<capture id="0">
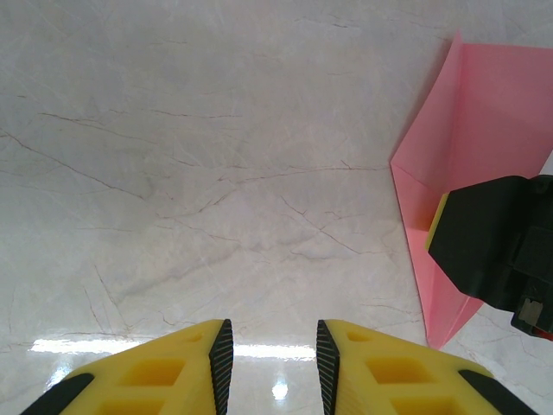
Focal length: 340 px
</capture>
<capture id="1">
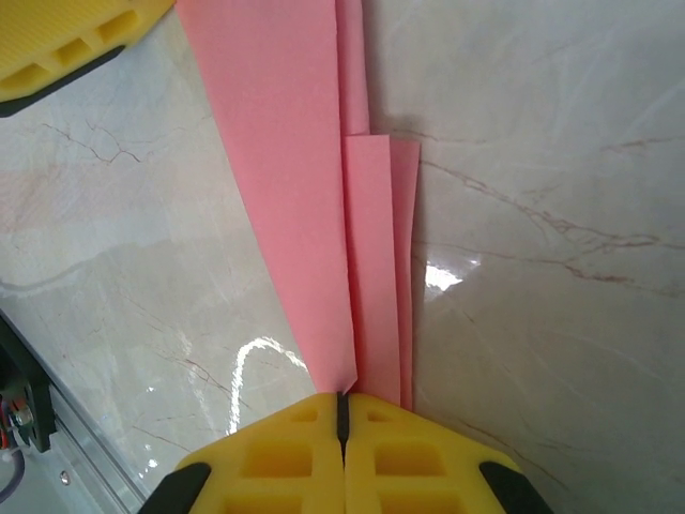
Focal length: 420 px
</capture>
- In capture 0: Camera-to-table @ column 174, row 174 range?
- About 16.6 centimeters from the camera.
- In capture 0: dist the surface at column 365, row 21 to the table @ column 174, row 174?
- Around 14.0 centimeters, point to point.
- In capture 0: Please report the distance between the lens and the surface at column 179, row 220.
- 16.8 centimeters, roughly.
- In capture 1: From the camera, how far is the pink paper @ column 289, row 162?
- The camera is 8.7 centimeters from the pink paper @ column 289, row 162.
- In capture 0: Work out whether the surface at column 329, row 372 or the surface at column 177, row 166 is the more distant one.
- The surface at column 177, row 166 is further.
